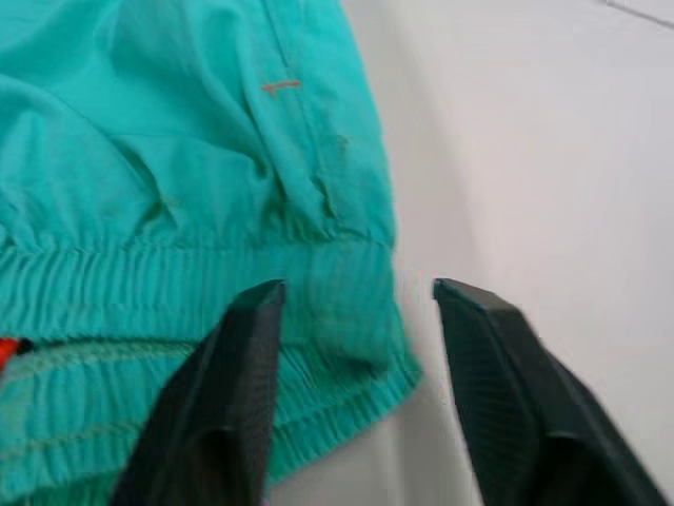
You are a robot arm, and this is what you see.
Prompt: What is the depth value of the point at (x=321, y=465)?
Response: approximately 9.5 cm

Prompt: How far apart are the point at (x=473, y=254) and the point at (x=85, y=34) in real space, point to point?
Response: approximately 15.3 cm

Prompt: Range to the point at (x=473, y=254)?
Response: approximately 12.5 cm

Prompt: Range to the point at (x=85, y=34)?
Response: approximately 14.5 cm

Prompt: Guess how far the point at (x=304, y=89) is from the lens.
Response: approximately 12.1 cm

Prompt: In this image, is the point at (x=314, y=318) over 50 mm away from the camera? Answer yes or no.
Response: yes

